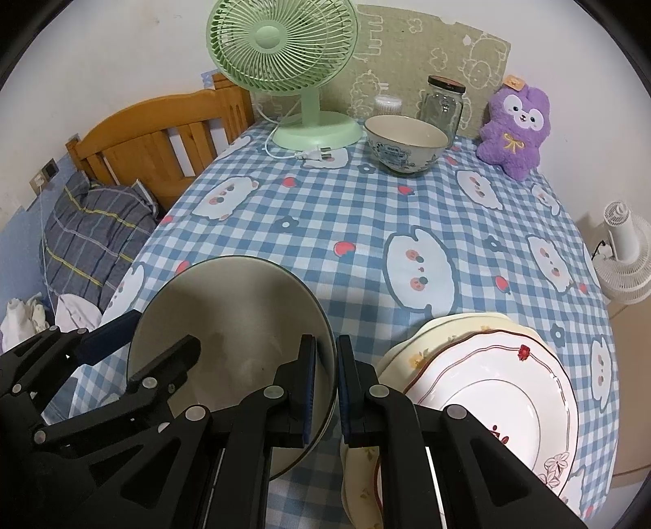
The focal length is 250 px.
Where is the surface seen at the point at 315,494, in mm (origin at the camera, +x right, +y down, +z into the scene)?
(-6, 159, 135)

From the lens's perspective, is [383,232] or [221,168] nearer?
[383,232]

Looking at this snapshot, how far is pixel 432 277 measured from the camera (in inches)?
9.32

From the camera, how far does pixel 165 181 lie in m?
0.69

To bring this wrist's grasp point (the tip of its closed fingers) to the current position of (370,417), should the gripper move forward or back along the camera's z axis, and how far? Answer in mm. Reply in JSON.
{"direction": "back", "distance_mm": 60}

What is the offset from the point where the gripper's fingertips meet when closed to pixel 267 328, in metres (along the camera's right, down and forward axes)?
(-0.036, -0.006, 0.022)

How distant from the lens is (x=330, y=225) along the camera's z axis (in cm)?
28.0

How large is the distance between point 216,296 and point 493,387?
210 millimetres

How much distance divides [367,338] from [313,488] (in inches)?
5.24

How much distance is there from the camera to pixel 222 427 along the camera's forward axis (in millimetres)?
63

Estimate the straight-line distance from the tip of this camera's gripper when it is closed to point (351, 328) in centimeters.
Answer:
8.5

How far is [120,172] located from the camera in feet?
2.16

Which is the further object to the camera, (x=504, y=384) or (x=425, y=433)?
(x=504, y=384)

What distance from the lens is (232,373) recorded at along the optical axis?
15.3 cm

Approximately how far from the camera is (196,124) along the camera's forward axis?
19.80 inches

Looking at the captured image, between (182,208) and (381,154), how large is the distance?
0.29m

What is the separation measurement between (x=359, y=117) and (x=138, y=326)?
0.56 metres

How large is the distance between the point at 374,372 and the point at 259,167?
0.36m

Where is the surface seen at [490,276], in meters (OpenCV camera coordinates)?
(0.186, -0.004, 0.235)

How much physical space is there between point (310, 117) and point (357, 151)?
0.369ft

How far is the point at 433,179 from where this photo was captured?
331 mm

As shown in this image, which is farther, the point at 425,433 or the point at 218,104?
the point at 218,104

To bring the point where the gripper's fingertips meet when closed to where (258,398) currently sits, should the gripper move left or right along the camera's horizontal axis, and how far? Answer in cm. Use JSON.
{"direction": "left", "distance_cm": 2.2}

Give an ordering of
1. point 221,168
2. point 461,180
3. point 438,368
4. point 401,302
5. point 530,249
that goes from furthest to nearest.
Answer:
point 221,168 > point 461,180 > point 530,249 > point 401,302 > point 438,368

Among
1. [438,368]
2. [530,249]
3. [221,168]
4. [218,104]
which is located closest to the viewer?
[438,368]

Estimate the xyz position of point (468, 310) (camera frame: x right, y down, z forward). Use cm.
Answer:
(14.1, 3.0, 21.4)

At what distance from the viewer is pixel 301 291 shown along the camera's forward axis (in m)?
0.12
